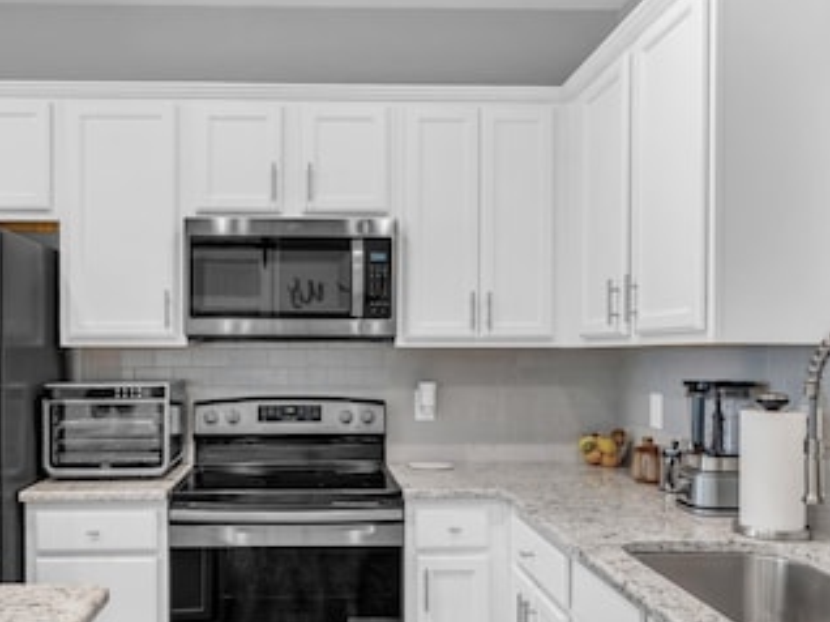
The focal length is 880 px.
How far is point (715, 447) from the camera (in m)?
2.463
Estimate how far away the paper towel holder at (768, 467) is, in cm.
208.4
